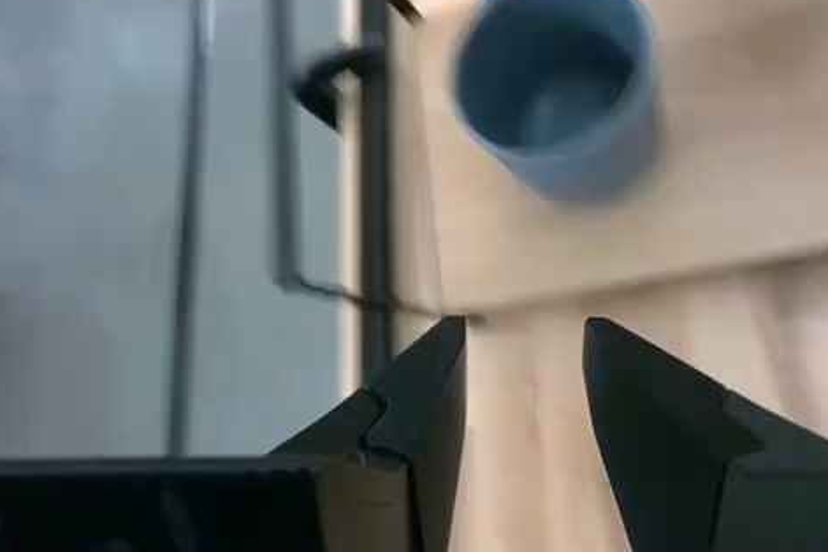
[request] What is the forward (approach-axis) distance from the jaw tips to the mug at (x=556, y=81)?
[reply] 0.221 m
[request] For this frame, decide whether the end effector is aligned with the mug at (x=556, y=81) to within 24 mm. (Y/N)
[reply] N
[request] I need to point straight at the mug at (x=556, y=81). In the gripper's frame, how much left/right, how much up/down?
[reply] right 0.033 m, then up 0.032 m
